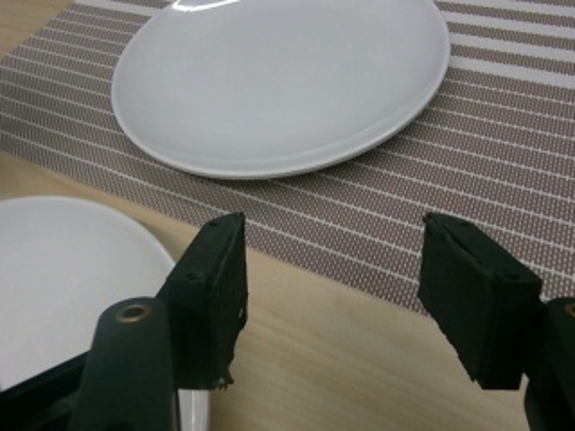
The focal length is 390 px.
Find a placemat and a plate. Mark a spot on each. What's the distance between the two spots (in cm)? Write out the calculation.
Placemat: pixel (538, 151), depth ~ 19.1 cm
Plate: pixel (266, 87), depth ~ 23.9 cm
Difference across the image ~ 14.5 cm
Depth difference = 23.9 - 19.1 = 4.8 cm
Straight-line distance = sqrt(difference across the image**2 + depth difference**2) = sqrt(14.5**2 + 4.8**2) = 15.3 cm
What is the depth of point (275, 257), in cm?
17.8
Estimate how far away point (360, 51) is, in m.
0.244
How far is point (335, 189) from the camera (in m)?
0.194
